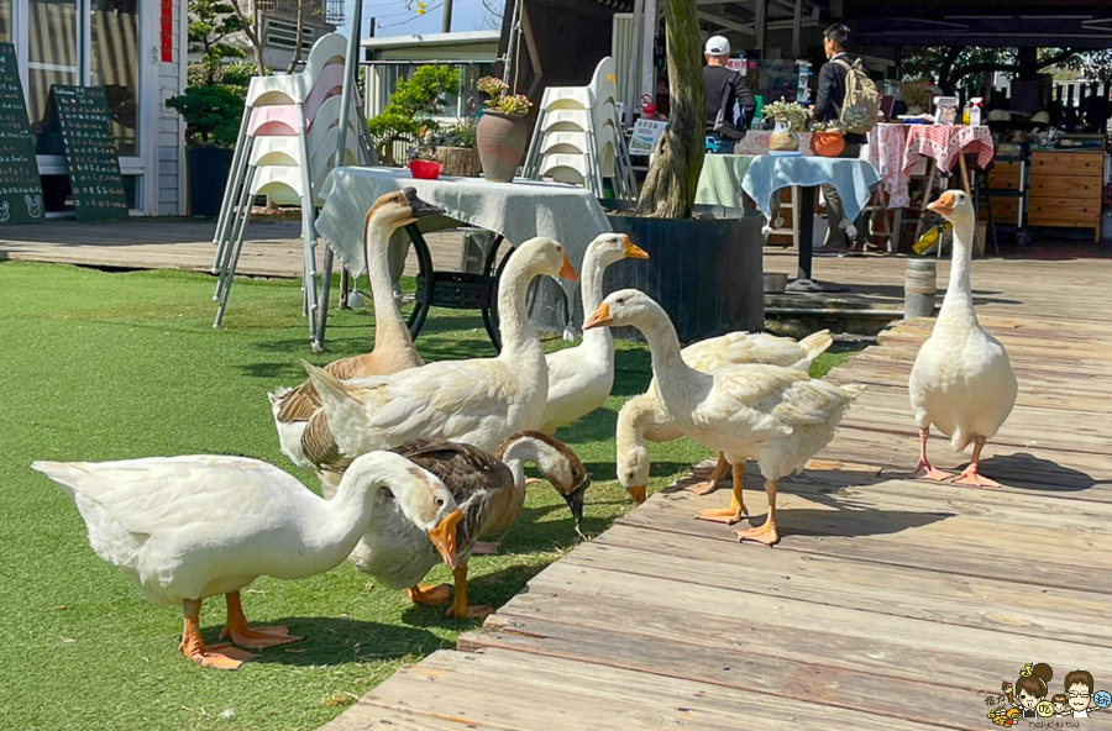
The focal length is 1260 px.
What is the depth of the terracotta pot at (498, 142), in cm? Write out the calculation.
Edges: (500, 112), (500, 182)
Actual span ≈ 38.2 cm
Apparent span = 182 - 112 = 70 px
Distance from the camera = focal length * actual span / apparent span = 1260 * 38.2 / 70 = 687.6 cm
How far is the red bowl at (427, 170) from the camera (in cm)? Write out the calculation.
Edges: (408, 167), (441, 170)
Actual span ≈ 17.2 cm
Apparent span = sqrt((441 - 408)^2 + (170 - 167)^2) = 33 px
Distance from the camera = focal length * actual span / apparent span = 1260 * 17.2 / 33 = 656.7 cm
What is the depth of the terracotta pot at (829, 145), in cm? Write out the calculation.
Edges: (810, 144), (844, 144)
Actual span ≈ 26.1 cm
Apparent span = 844 - 810 = 34 px
Distance from the camera = focal length * actual span / apparent span = 1260 * 26.1 / 34 = 967.2 cm
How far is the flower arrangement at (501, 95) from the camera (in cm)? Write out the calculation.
Edges: (478, 91), (529, 99)
Actual span ≈ 28.9 cm
Apparent span = sqrt((529 - 478)^2 + (99 - 91)^2) = 52 px
Distance from the camera = focal length * actual span / apparent span = 1260 * 28.9 / 52 = 700.3 cm
